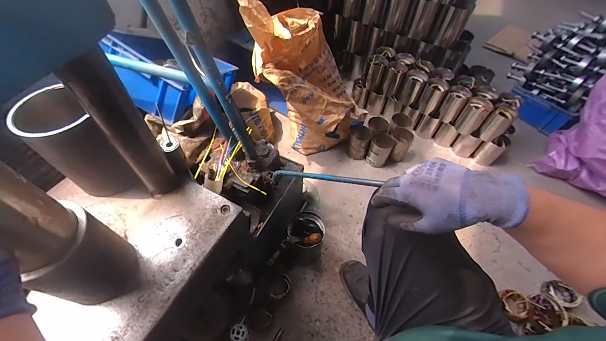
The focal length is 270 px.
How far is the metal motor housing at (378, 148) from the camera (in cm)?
116.1
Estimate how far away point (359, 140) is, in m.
1.141
